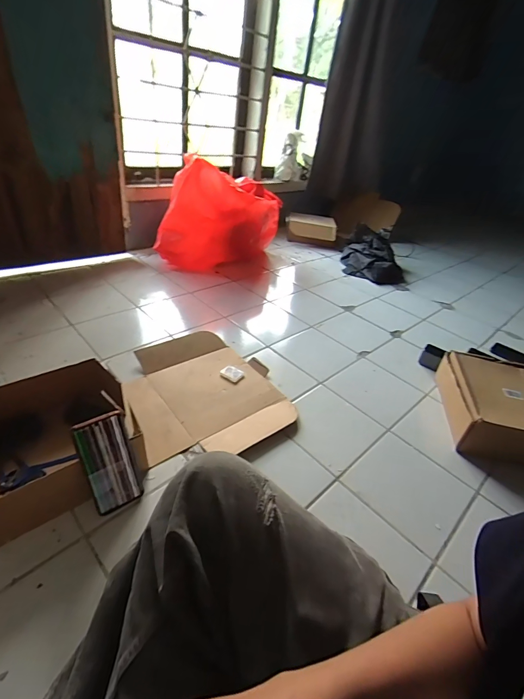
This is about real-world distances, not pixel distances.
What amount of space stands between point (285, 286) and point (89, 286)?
75.6cm

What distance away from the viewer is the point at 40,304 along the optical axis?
106.5 centimetres

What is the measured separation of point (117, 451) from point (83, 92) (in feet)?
3.717

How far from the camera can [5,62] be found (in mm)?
945

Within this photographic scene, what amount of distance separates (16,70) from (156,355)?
34.81 inches

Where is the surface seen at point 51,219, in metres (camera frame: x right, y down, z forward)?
(-0.759, -0.467, 1.265)

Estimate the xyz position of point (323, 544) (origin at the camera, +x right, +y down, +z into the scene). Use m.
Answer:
(0.070, 0.224, 0.404)

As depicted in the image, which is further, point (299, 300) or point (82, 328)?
point (299, 300)

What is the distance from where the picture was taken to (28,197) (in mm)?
1183

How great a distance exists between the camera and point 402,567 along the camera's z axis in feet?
1.879

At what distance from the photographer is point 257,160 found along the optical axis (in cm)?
179.2

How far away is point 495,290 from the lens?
165.7cm

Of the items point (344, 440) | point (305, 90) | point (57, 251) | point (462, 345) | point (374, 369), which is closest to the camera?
point (344, 440)

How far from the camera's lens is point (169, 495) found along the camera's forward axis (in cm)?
42.2

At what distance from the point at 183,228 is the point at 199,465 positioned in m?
1.168

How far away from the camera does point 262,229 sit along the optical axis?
1.502 m

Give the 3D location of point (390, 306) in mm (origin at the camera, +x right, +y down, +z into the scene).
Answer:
(491, -166, 1347)

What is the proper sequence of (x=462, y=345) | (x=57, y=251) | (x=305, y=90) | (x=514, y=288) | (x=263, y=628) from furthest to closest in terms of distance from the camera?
(x=305, y=90), (x=514, y=288), (x=57, y=251), (x=462, y=345), (x=263, y=628)

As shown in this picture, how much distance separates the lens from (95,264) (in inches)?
54.48

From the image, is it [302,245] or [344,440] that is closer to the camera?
[344,440]

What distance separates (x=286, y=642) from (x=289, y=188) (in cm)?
212.6

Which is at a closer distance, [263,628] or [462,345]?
[263,628]

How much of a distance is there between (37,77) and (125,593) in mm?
1310
